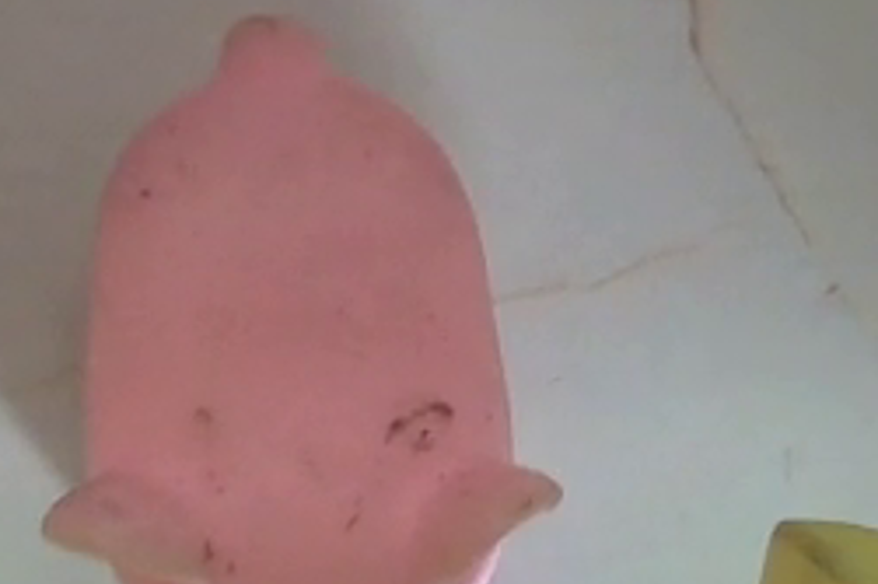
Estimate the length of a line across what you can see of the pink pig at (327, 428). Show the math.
True size ≈ 3.7 cm
Endpoints: (101, 223), (487, 573)
Apparent size = √((487 − 101)² + (573 − 223)²) = 521 px
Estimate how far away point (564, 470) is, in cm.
11.4
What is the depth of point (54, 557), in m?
0.114
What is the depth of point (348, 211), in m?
0.095
